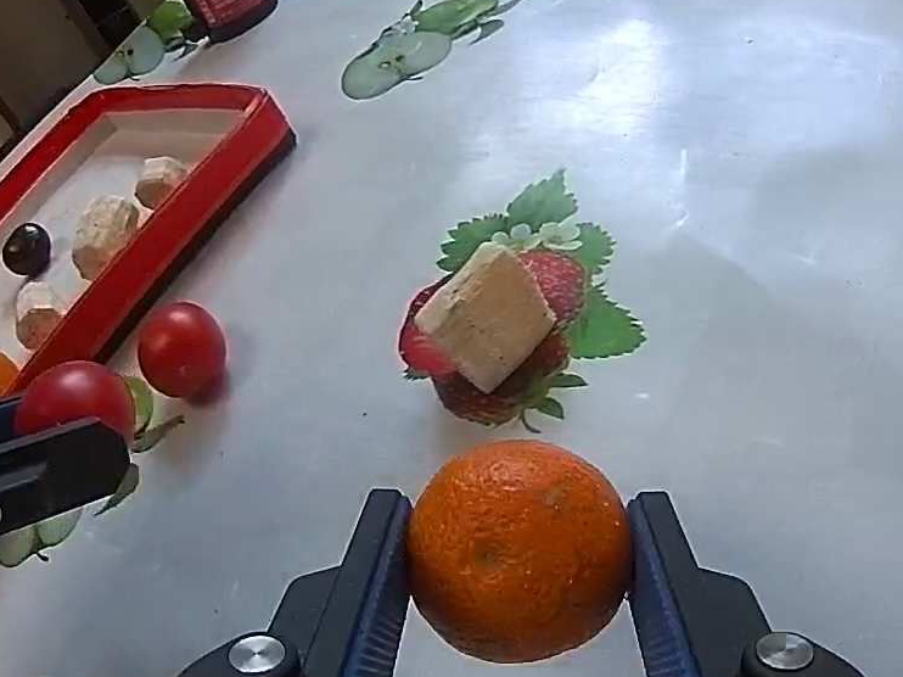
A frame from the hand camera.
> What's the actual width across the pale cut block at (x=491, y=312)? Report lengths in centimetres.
3.0 centimetres
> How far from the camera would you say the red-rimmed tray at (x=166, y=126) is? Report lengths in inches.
15.2 inches
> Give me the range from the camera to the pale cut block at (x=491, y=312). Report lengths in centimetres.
19.2 centimetres
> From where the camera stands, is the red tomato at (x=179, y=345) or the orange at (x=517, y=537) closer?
The orange
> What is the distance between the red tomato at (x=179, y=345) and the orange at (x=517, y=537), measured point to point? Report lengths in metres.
0.165 metres
